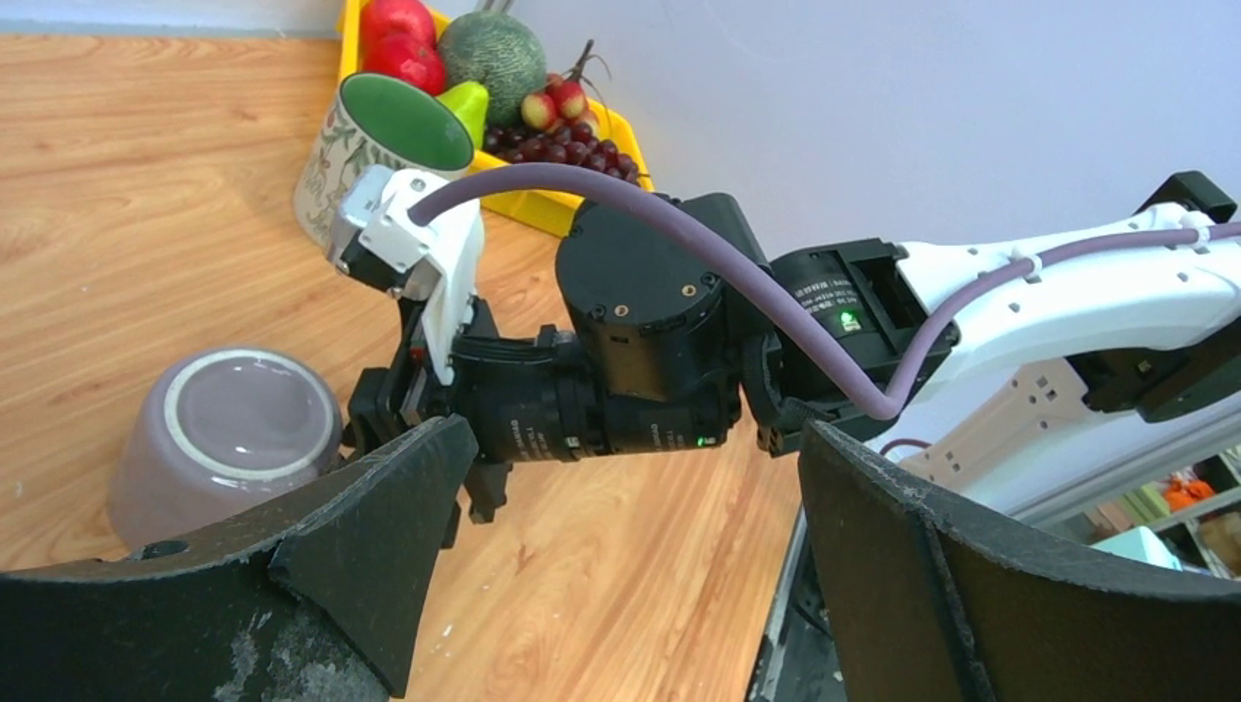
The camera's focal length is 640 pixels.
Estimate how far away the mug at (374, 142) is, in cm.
48.9
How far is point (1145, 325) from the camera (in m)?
0.292
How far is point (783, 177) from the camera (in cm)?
82.9
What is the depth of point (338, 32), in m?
0.668
